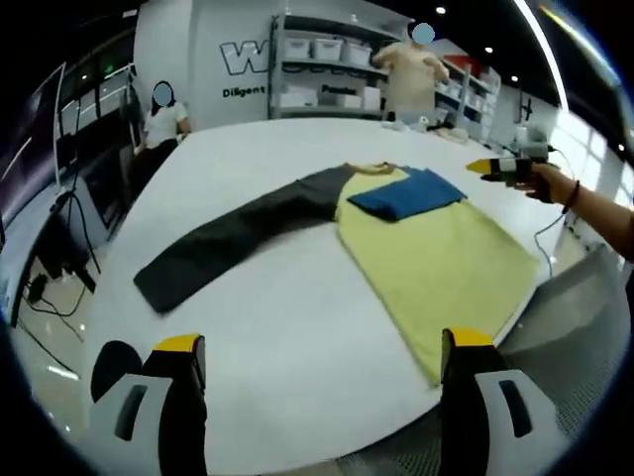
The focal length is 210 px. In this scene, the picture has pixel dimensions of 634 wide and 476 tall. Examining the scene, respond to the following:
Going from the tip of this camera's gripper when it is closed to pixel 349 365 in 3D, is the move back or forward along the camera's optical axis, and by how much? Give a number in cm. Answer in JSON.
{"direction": "forward", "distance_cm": 3.0}

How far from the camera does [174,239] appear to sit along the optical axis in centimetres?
25.5

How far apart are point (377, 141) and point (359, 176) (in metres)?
0.388

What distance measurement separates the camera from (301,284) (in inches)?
8.61

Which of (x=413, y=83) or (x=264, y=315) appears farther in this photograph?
(x=413, y=83)

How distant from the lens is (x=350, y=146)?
61.6 cm

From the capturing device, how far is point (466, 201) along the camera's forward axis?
1.240 feet

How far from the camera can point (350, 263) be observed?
0.804ft

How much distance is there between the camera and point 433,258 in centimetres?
25.6

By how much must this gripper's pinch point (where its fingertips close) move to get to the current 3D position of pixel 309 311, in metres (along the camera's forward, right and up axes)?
(0.069, -0.009, -0.021)

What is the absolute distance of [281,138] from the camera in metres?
0.657

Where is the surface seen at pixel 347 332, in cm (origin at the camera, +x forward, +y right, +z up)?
(17.8, 2.3, -8.7)

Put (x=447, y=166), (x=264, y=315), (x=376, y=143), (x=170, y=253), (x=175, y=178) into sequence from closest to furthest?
1. (x=264, y=315)
2. (x=170, y=253)
3. (x=175, y=178)
4. (x=447, y=166)
5. (x=376, y=143)

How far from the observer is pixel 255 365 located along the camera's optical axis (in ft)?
0.486

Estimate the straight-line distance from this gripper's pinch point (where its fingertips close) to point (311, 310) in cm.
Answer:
7.3

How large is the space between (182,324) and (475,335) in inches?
9.32

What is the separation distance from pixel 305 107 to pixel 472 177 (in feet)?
6.293

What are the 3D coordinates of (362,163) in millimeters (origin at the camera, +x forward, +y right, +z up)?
(500, 101, 187)

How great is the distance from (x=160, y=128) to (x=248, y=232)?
2062 millimetres

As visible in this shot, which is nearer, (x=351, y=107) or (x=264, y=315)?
(x=264, y=315)

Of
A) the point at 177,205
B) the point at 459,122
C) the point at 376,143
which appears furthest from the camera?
the point at 459,122

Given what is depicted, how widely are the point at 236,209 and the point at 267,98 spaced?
2.552m

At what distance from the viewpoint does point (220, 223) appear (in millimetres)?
272

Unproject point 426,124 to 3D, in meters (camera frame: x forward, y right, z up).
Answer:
(1.135, 0.700, 0.756)

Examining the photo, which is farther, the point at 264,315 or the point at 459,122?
the point at 459,122

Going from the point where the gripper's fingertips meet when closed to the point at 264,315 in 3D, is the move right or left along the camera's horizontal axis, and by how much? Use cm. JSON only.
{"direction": "left", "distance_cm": 5.3}

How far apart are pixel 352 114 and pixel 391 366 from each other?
303.1cm
